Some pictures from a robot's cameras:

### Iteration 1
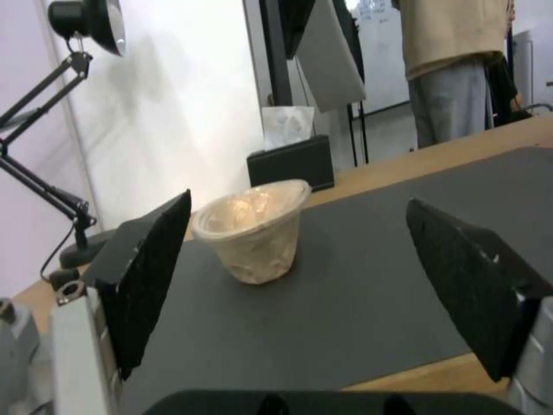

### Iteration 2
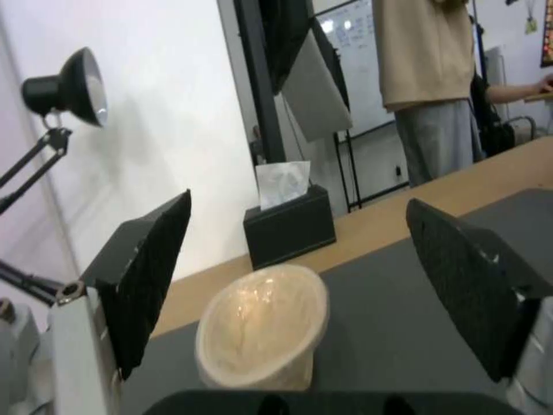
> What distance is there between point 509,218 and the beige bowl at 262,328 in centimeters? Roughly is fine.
43
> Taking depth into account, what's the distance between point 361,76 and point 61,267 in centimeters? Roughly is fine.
265
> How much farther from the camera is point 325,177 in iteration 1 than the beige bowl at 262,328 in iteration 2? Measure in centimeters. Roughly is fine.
30
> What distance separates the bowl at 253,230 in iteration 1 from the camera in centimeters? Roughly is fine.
26
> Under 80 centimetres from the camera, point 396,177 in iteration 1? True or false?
True.
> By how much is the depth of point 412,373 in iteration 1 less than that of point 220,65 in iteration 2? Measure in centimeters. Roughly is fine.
55
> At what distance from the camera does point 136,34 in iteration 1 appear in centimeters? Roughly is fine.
78
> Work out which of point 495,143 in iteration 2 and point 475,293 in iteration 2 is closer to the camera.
point 475,293 in iteration 2
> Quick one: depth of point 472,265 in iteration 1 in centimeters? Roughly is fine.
9
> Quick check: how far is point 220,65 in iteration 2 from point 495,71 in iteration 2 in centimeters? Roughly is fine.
350
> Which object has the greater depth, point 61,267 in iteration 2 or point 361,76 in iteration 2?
point 361,76 in iteration 2
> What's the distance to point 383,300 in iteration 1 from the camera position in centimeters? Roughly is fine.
26
